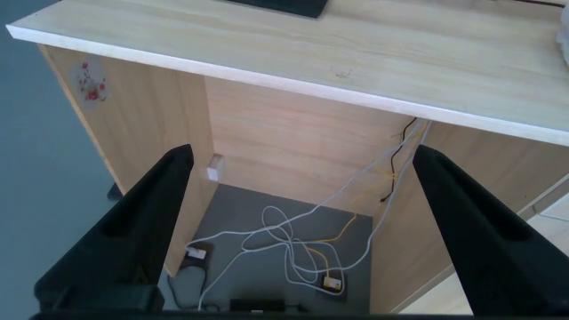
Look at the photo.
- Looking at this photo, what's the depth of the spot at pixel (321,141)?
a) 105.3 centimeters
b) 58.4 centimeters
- a
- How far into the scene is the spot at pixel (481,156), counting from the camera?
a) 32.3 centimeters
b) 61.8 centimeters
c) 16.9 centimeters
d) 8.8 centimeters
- b
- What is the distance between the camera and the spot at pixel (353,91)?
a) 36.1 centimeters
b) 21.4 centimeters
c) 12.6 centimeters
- a
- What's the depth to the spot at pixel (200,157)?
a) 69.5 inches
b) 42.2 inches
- b
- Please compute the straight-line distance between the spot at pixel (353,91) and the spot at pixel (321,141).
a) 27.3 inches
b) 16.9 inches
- a
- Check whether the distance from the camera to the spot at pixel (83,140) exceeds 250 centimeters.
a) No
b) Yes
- a
